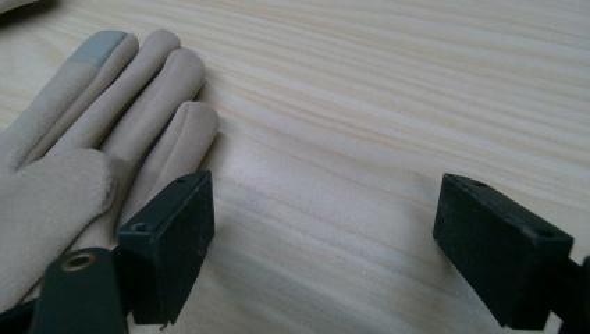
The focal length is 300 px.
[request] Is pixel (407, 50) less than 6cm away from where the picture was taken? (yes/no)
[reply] No.
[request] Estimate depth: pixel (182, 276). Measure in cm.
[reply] Roughly 6.9cm.
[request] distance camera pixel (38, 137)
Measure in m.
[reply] Roughly 0.101m.
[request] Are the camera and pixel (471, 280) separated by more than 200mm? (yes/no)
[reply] No.
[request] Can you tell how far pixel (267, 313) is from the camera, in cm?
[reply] Roughly 9.2cm.
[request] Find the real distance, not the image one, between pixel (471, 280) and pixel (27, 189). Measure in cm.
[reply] Roughly 12.0cm.
